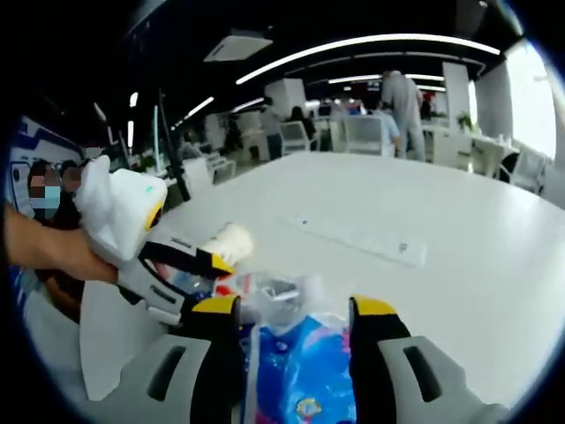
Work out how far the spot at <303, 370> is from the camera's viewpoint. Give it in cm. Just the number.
10.8

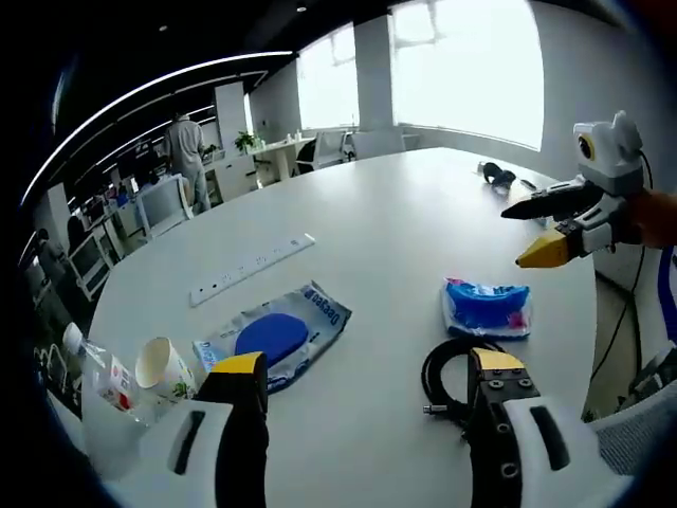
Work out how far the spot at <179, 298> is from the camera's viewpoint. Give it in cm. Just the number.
34.3

